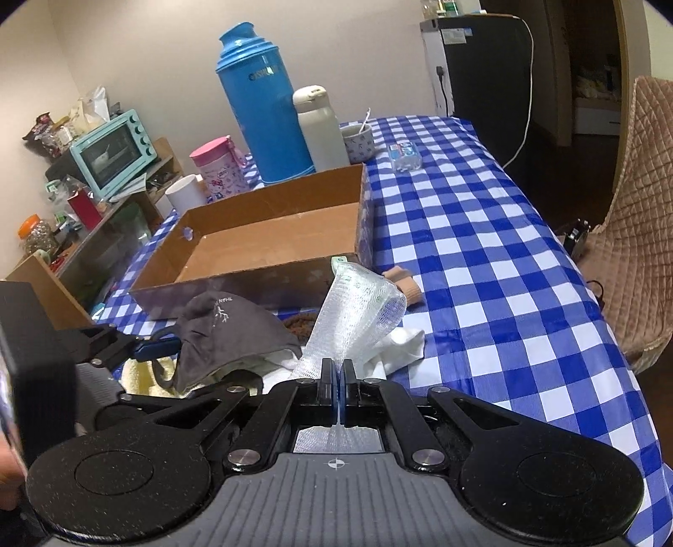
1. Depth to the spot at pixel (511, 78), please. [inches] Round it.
28 inches.
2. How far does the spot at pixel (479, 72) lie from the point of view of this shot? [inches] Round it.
28 inches.
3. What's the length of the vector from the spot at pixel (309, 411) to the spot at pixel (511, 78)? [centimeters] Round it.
108 centimeters.
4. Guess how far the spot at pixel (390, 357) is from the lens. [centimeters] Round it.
26 centimeters.
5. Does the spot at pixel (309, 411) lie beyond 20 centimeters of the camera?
No.
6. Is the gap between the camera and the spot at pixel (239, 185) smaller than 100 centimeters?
Yes.
